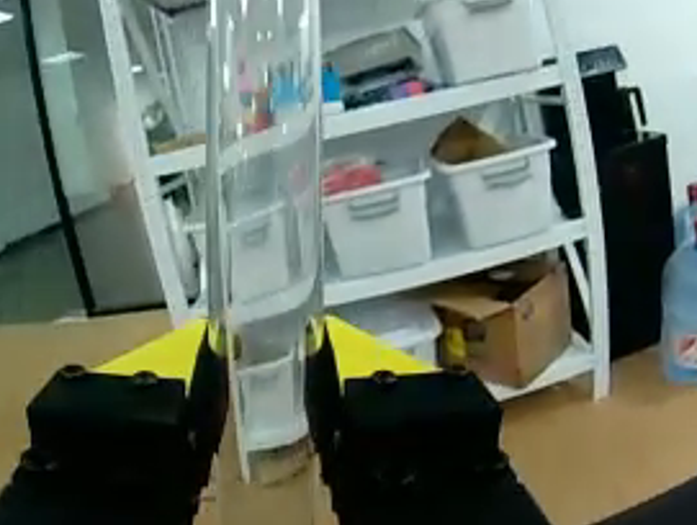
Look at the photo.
**So how far away from us is the spot at pixel column 384, row 34 in this picture?**
1.35 m

**So how far away from us is the spot at pixel column 664, row 184 in this picture?**
1.52 m

**So how far away from us is the spot at pixel column 677, row 431 in this picture?**
1.26 m

**So how far away from us is the spot at pixel column 595, row 83 in this picture?**
1.64 m

**So how far away from us is the spot at pixel column 613, row 99 in this picture?**
1.61 m

**So how far away from us is the spot at pixel column 348, row 27 in this picture?**
1.68 m

